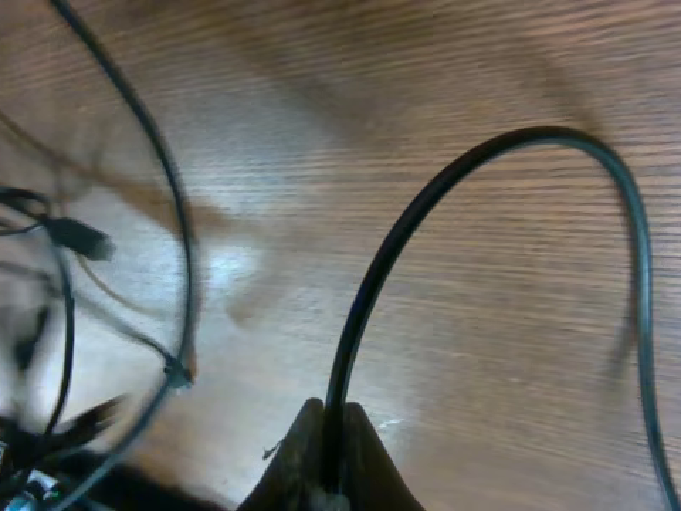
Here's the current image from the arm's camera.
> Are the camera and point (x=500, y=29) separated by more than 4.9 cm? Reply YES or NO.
YES
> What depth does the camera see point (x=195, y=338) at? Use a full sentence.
The distance from the camera to point (x=195, y=338) comes out to 22.8 cm.
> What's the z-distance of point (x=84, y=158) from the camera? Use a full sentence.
The distance between the lens and point (x=84, y=158) is 19.6 cm.
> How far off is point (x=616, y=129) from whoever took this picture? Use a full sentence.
Point (x=616, y=129) has a depth from the camera of 10.3 cm.
